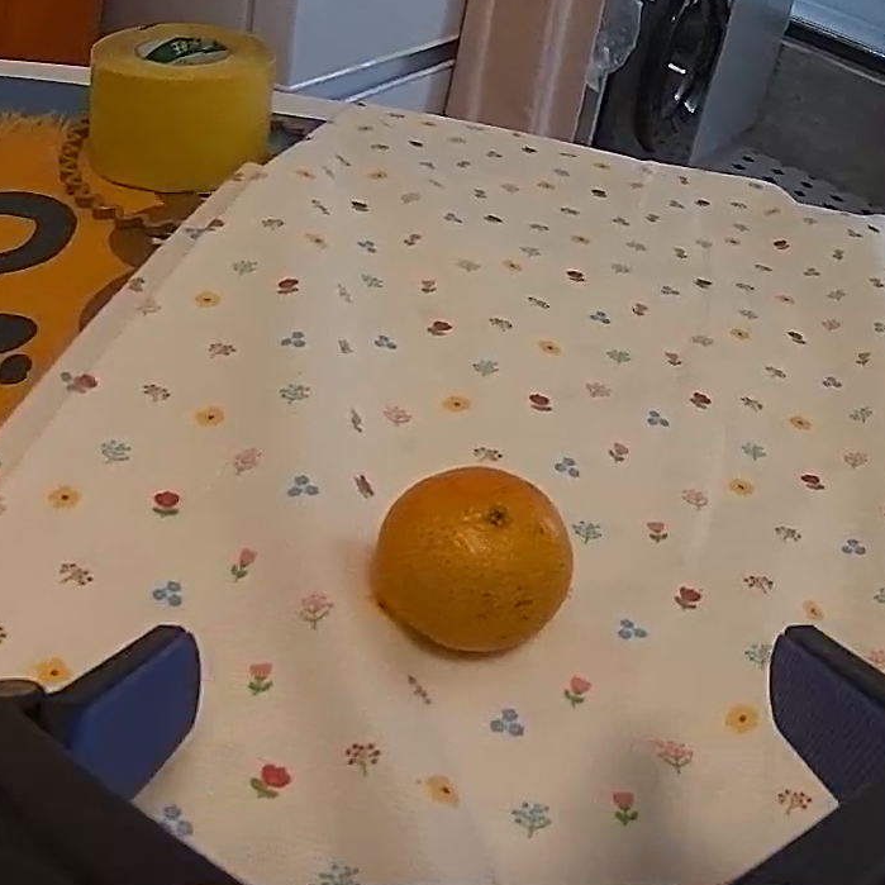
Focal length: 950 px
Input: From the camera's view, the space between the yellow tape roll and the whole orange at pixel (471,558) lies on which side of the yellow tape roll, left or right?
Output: right
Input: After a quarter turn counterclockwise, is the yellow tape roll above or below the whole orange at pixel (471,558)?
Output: below
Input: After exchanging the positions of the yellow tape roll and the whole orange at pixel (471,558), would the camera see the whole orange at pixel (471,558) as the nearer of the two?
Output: no
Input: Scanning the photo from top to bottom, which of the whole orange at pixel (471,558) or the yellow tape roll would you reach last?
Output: the whole orange
